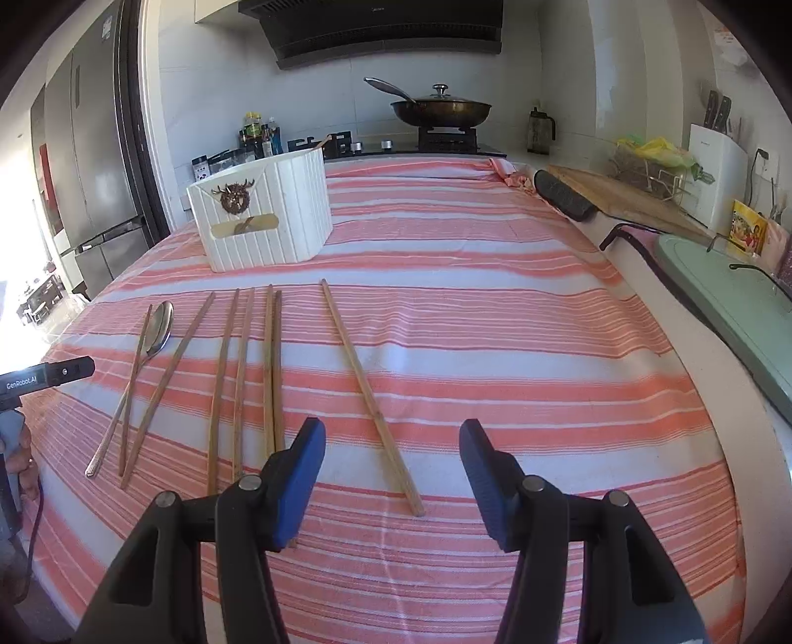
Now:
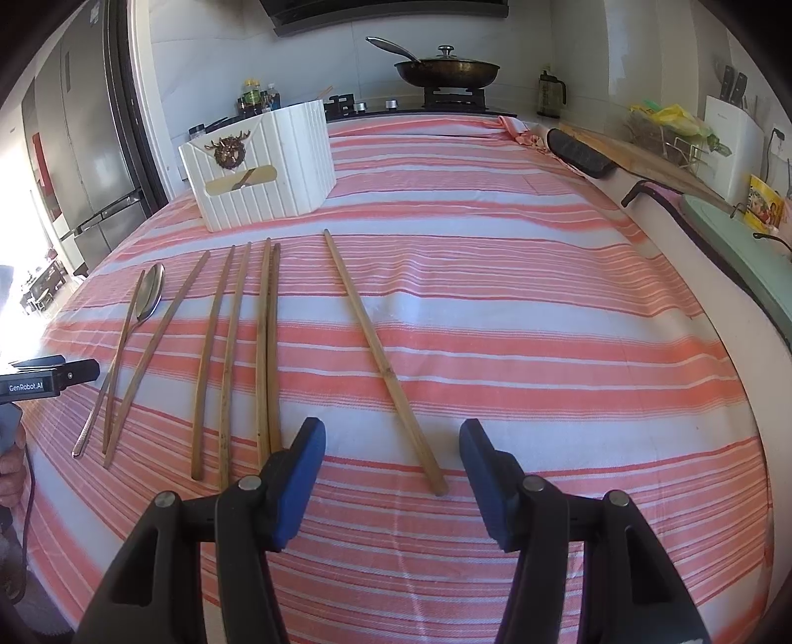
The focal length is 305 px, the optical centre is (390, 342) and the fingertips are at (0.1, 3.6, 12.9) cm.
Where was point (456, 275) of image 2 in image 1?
[439, 326]
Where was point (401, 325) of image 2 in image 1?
[389, 374]
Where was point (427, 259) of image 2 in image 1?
[414, 311]
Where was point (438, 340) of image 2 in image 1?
[420, 387]
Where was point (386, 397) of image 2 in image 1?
[375, 436]
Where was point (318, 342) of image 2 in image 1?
[317, 386]
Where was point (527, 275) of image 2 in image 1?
[503, 325]
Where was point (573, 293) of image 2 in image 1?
[544, 340]
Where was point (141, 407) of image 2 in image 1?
[156, 436]
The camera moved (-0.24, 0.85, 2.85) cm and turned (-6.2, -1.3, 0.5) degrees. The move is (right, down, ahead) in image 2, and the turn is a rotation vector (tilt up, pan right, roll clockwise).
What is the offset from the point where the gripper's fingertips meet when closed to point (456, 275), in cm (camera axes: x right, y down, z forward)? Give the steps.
In image 1: (439, 326)
Lens distortion: too large to triangulate
Estimated depth ≈ 20.2 cm
Right of the camera ≈ 4.5 cm
Down from the camera ≈ -4.6 cm
From the fingertips = (right, down, depth) - fingertips = (4.5, -4.6, 20.2) - (0.1, 3.6, 12.9) = (4.4, -8.2, 7.3) cm
Between the fingers? no
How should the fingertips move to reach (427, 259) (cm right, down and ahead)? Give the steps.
In image 1: (414, 311)
Lens distortion: too large to triangulate
Estimated depth ≈ 21.8 cm
Right of the camera ≈ 2.7 cm
Down from the camera ≈ -6.1 cm
From the fingertips = (right, down, depth) - fingertips = (2.7, -6.1, 21.8) - (0.1, 3.6, 12.9) = (2.6, -9.7, 8.9) cm
Between the fingers? no
